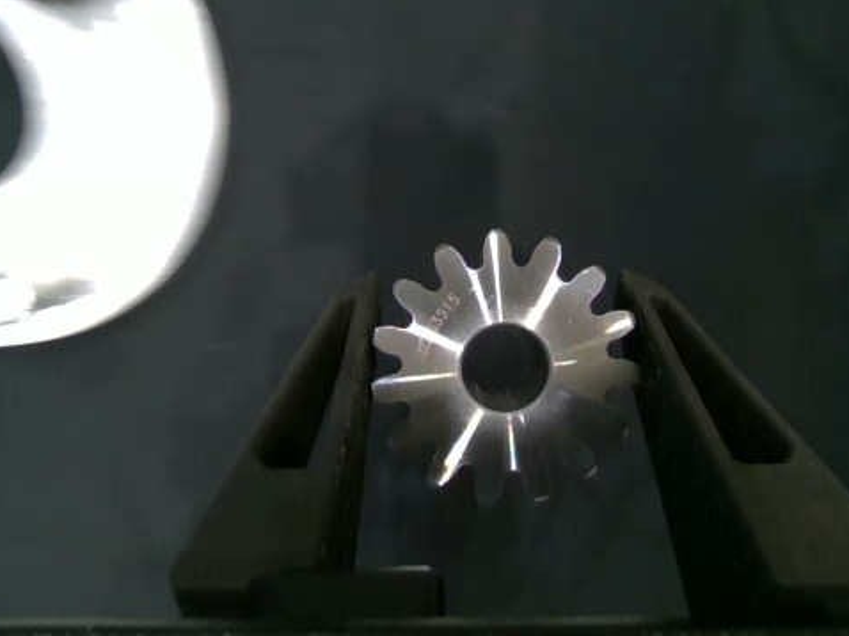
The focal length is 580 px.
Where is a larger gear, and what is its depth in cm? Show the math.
Location: (492, 430)
Edge pixels: (444, 484), (557, 243)
Apparent size = sqrt((557 - 444)^2 + (484 - 243)^2) = 266 px
True size ≈ 4.7 cm
Depth = focal length * true size / apparent size = 580 * 4.7 / 266 = 10.2 cm
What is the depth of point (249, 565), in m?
0.06
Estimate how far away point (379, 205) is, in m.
0.17
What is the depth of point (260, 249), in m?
0.17
